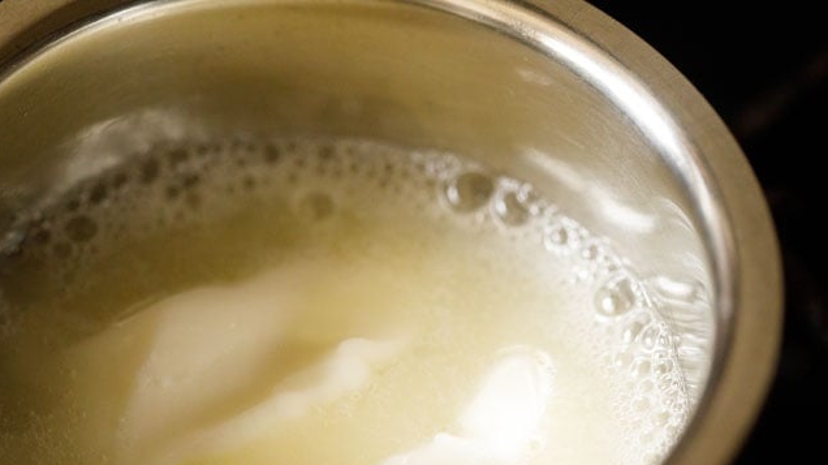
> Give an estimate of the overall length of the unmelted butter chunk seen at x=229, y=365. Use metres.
around 0.046 meters
